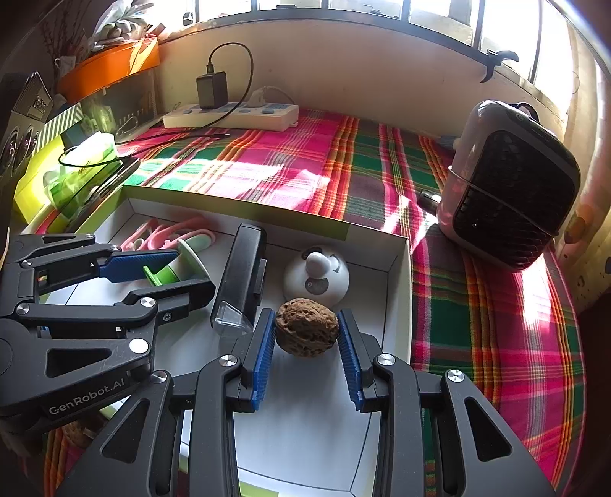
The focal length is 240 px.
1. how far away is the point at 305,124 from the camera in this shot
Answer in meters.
0.34 meters
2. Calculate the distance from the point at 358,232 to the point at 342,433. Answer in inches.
4 inches
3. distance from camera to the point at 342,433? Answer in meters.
0.09 meters
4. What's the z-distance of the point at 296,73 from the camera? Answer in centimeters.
34 centimeters
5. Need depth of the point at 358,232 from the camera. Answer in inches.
5 inches
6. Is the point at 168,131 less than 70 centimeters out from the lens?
Yes
